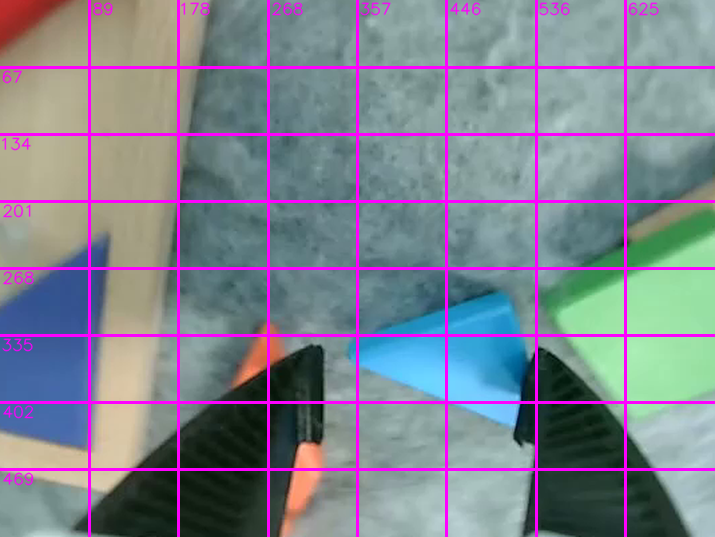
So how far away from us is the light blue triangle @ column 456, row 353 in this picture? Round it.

About 5 inches

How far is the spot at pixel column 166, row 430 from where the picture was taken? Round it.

About 6 inches

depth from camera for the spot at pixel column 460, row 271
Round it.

About 5 inches

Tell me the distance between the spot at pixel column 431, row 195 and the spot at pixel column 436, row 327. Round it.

About 1 inch

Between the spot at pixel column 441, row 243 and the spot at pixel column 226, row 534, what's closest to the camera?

The spot at pixel column 226, row 534

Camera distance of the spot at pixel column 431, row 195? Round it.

About 5 inches

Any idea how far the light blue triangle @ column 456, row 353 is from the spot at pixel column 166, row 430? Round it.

About 3 inches

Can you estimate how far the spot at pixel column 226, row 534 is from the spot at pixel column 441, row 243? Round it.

About 3 inches

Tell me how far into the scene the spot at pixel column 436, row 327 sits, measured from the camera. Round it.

About 5 inches

